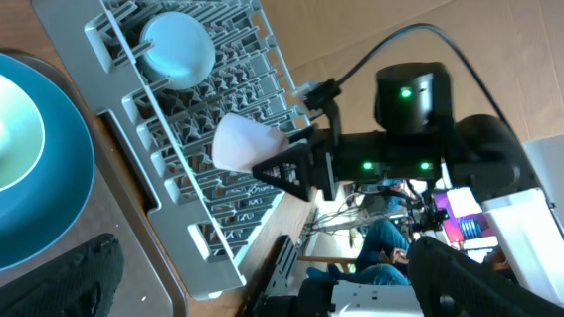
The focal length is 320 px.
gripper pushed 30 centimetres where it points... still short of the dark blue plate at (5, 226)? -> no
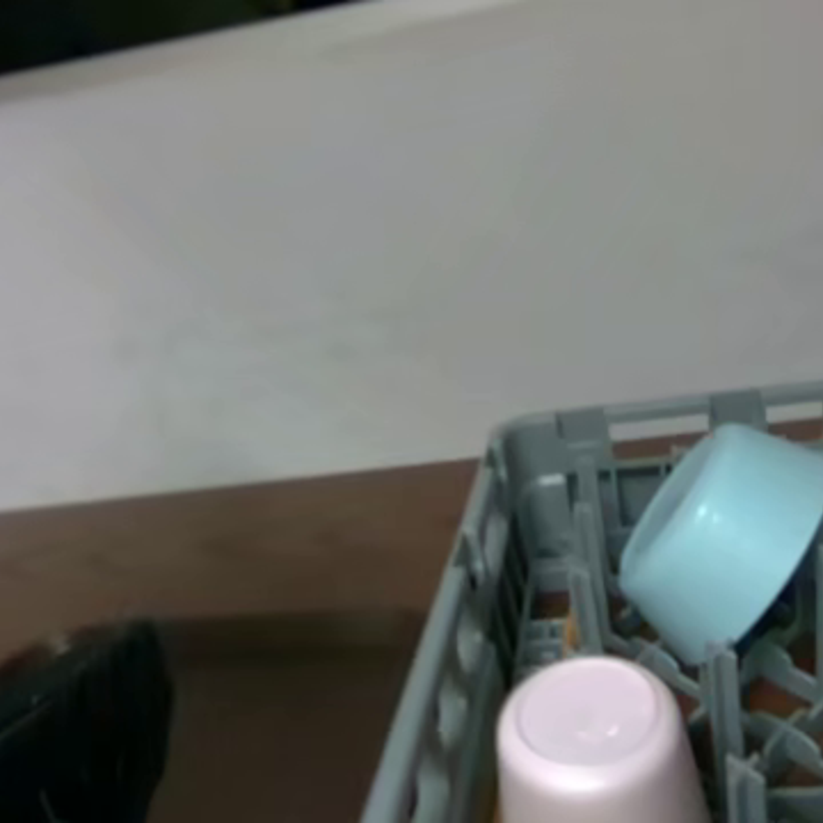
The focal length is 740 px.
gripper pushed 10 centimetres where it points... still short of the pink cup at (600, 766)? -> no
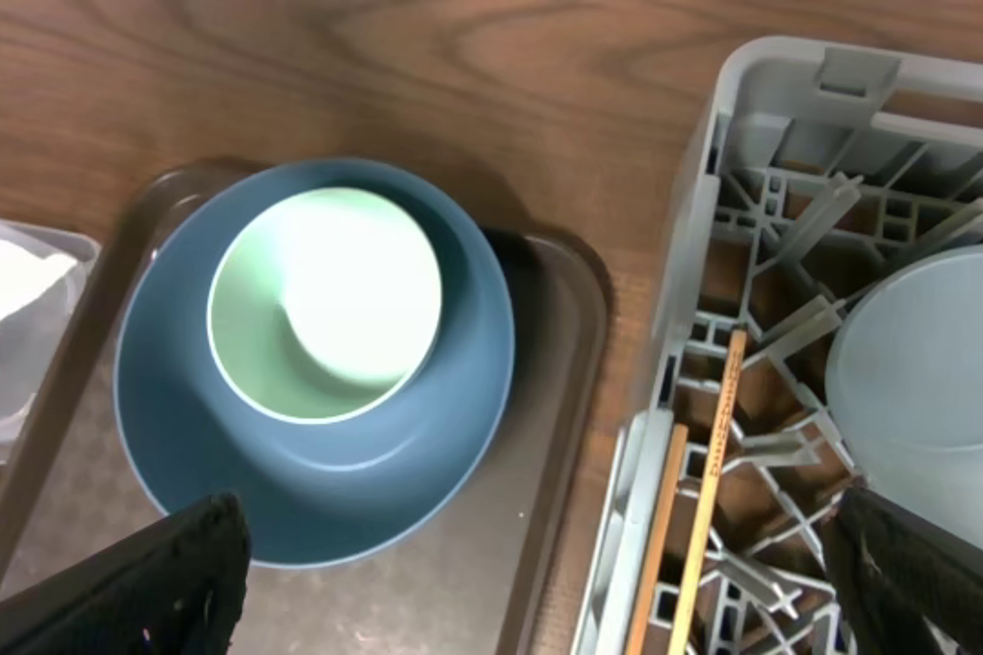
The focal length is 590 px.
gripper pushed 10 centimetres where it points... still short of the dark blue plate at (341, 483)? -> yes
